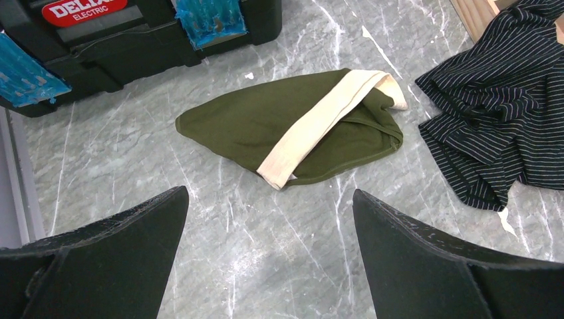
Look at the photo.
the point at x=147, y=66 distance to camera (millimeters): 390
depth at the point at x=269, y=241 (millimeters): 336
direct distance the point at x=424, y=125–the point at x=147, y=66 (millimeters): 373
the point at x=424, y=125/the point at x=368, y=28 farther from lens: point at x=368, y=28
